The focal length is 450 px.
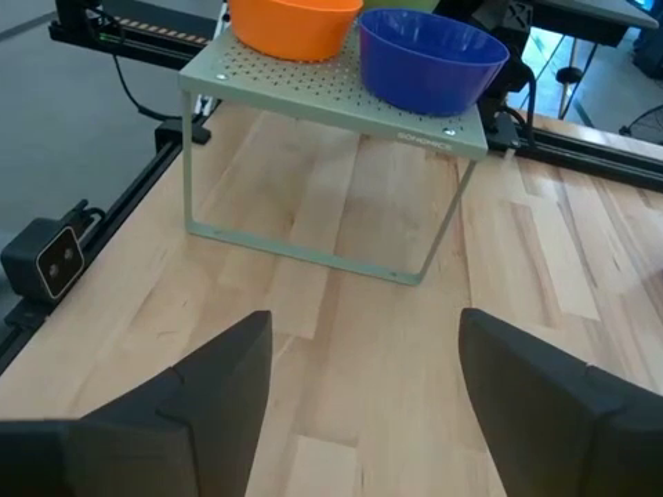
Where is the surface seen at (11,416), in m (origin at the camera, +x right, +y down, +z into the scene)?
(-0.202, 0.106, 0.278)

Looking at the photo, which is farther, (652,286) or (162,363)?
(652,286)

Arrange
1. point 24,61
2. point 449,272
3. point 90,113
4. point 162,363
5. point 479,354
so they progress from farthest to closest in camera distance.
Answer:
point 24,61 → point 90,113 → point 449,272 → point 162,363 → point 479,354

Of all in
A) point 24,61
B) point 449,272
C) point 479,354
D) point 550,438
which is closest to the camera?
point 550,438

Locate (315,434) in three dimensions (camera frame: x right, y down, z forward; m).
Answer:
(-0.011, 0.129, 0.308)

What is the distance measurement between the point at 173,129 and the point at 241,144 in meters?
0.082

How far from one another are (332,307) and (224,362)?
12.67 inches

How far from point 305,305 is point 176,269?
118 millimetres

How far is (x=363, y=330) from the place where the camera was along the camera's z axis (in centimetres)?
38.1

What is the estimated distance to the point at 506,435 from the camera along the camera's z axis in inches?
3.32

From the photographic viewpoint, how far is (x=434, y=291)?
1.416 feet

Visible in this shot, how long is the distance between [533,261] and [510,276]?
46 millimetres

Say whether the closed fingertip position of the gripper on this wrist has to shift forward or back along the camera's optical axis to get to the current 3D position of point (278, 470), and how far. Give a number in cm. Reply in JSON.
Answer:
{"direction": "forward", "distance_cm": 17.7}

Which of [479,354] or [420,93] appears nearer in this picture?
[479,354]

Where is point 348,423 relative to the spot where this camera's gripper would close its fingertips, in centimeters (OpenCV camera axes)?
(0.3, 10.5, 20.9)

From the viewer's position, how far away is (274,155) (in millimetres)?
552

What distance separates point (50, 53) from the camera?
2.495m

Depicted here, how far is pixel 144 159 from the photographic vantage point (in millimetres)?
1911

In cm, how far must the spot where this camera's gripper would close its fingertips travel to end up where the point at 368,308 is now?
29.4

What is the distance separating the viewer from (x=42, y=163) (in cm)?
178.7

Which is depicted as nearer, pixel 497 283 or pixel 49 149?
pixel 497 283

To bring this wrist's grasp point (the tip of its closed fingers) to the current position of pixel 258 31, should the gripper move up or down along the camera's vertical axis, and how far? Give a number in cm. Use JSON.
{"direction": "up", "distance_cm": 19.4}

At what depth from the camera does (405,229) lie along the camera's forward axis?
1.618 ft

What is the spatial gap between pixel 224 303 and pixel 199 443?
12.74 inches

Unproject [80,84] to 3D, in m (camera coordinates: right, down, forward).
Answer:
(-1.296, -0.846, 2.300)

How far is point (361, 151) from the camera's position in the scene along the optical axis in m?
0.598

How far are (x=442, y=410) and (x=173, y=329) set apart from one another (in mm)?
216
